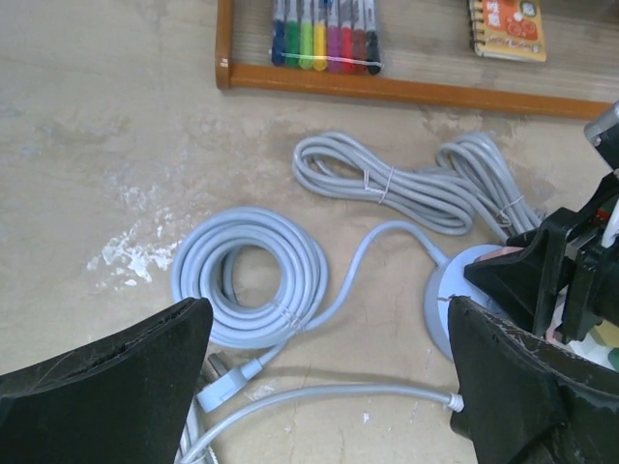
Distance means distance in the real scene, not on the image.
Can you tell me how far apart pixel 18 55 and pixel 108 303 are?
0.741ft

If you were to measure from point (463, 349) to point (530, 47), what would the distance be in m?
0.410

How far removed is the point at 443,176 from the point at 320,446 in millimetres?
246

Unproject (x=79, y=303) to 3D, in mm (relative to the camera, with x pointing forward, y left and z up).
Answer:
(336, 176, -55)

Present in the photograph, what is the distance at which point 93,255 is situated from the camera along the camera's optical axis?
34.4cm

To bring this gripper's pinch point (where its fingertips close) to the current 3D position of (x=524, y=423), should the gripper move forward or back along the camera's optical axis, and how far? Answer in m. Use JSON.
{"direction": "back", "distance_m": 0.068}

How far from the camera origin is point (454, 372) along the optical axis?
1.166 feet

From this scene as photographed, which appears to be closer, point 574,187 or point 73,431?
point 73,431

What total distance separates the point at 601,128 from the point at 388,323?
22.4 centimetres

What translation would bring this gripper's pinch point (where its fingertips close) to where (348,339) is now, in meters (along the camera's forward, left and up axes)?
(0.204, -0.027, -0.065)

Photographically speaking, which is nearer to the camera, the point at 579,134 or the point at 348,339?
the point at 348,339

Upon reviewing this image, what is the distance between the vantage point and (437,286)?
34.3cm

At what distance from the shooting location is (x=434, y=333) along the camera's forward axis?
34.7 cm

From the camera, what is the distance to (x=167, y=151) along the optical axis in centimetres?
37.0

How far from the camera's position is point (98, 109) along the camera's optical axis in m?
0.372

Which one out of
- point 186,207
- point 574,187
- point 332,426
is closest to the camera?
point 332,426

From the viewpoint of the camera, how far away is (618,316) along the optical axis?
8.86 inches

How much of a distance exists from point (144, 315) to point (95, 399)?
27.0 centimetres

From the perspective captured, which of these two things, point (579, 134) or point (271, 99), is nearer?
point (271, 99)

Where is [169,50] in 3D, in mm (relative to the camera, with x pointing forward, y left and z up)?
(392, 126, 165)

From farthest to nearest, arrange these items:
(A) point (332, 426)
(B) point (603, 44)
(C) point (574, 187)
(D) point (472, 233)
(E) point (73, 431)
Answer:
1. (B) point (603, 44)
2. (C) point (574, 187)
3. (D) point (472, 233)
4. (A) point (332, 426)
5. (E) point (73, 431)

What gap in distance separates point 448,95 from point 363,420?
306mm

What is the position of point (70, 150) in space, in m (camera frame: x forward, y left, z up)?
(0.361, 0.196, 0.067)

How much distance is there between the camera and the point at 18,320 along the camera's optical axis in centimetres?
32.9

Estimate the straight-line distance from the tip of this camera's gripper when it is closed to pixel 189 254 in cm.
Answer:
18.7

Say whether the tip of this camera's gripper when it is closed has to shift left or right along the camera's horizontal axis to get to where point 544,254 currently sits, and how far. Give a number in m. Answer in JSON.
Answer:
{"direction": "right", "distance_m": 0.144}

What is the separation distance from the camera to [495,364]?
0.097 m
